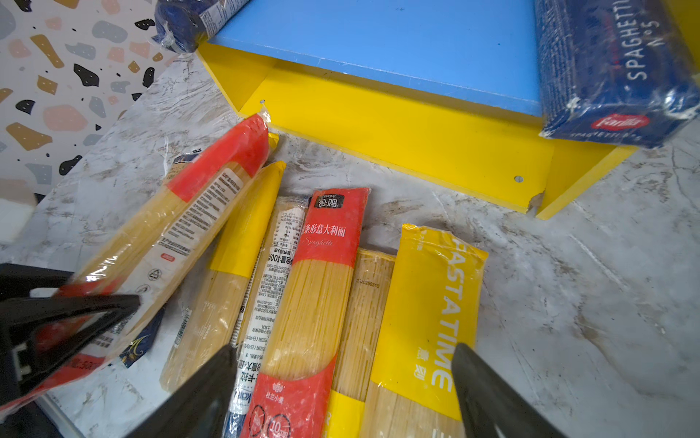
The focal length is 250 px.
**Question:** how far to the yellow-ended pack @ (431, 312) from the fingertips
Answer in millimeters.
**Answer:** 154

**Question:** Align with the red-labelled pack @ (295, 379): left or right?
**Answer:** left

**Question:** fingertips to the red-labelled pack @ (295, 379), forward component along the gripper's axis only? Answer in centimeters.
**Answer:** 7.7

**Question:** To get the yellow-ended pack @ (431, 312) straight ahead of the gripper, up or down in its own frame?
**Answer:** down

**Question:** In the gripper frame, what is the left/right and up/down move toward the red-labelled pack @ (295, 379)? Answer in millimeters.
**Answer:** left 43 and down 138

